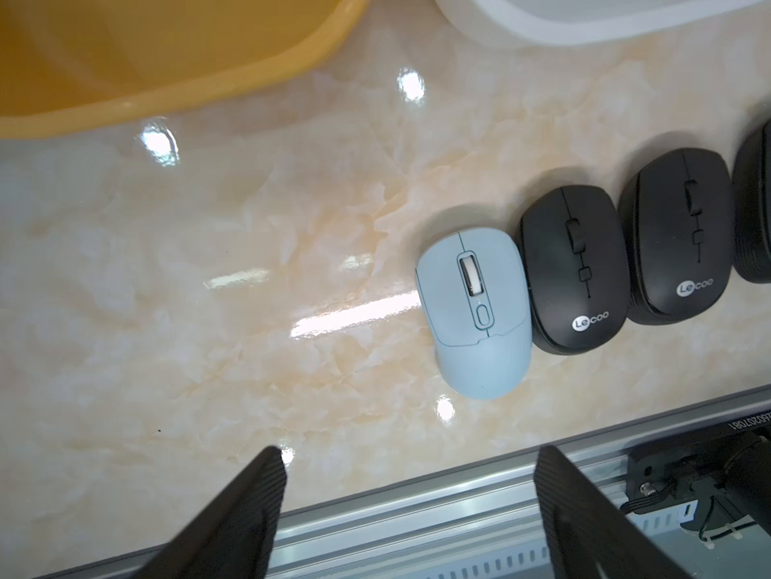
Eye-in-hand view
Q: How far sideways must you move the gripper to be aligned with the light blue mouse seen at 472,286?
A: 3.1 centimetres to the right
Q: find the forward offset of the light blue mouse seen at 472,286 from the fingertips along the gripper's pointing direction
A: around 8.7 centimetres
